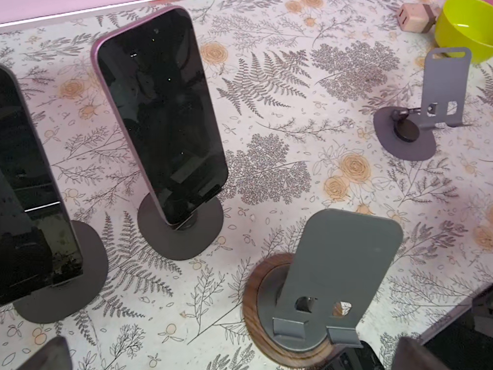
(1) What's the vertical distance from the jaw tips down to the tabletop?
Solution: 216 mm
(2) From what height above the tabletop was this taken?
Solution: 322 mm
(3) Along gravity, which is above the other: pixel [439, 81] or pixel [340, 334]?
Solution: Pixel [439, 81]
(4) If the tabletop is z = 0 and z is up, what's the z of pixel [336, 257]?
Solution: 114 mm
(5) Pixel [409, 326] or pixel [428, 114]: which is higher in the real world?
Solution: Pixel [428, 114]
